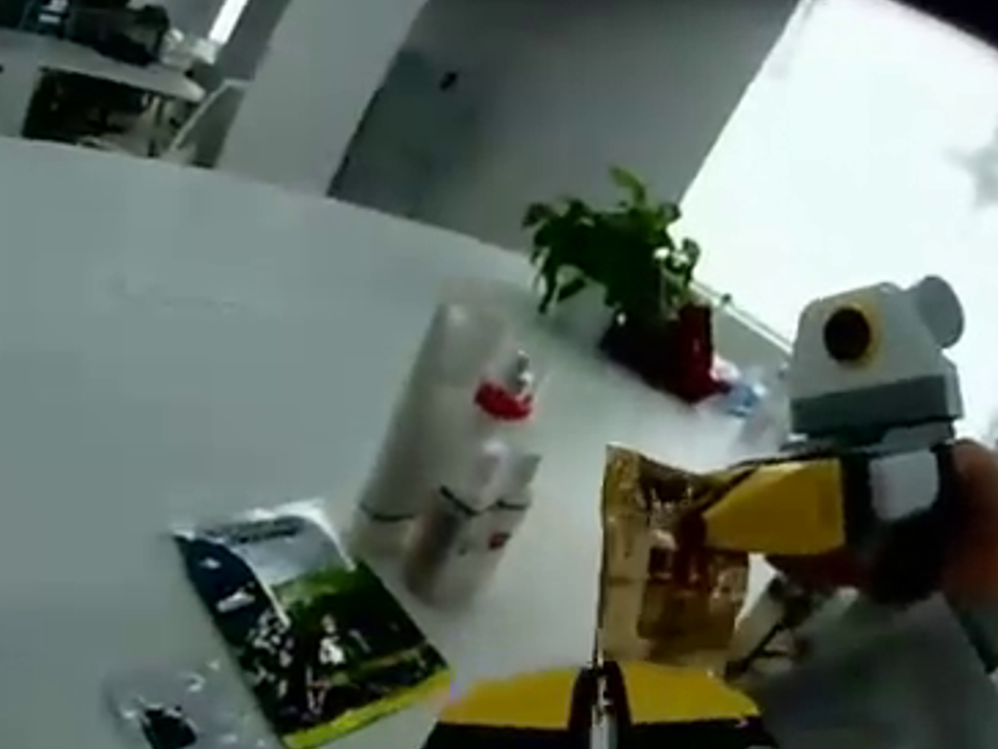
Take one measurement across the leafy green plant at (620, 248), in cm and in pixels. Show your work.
Actual size ≈ 28.8 cm
Edges: (535, 266), (675, 238)
Size in pixels = √((675 - 535)² + (266 - 238)²) = 143 px
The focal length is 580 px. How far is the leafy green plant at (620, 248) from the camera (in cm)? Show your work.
Depth = focal length × actual size / size in pixels = 580 × 28.8 / 143 = 116.8 cm
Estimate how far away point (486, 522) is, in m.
0.348
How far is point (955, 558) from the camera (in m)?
0.219
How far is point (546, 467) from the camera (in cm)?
61.8
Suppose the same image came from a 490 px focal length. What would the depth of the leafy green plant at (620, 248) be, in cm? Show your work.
Depth = focal length × actual size / size in pixels = 490 × 28.8 / 143 = 98.7 cm
